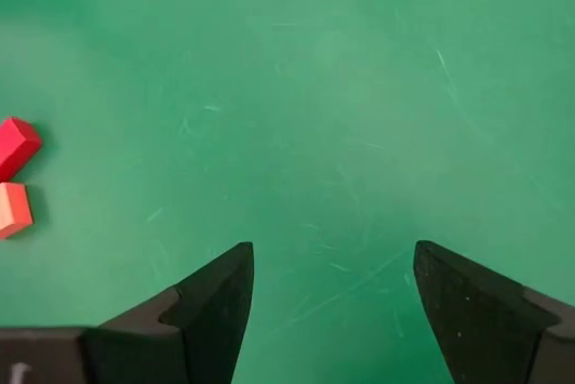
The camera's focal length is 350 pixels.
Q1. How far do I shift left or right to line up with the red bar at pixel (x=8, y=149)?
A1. 0.215 m left

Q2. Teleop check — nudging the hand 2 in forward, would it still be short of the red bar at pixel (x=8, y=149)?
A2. Yes

